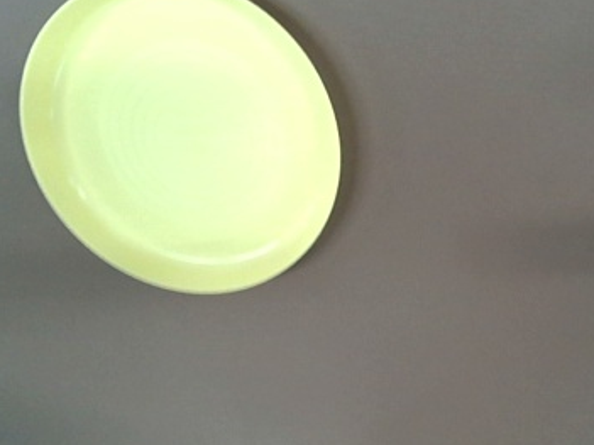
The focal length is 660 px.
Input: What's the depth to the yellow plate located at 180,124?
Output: The yellow plate located at 180,124 is at a depth of 0.384 m.
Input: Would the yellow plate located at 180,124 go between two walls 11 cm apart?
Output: nope
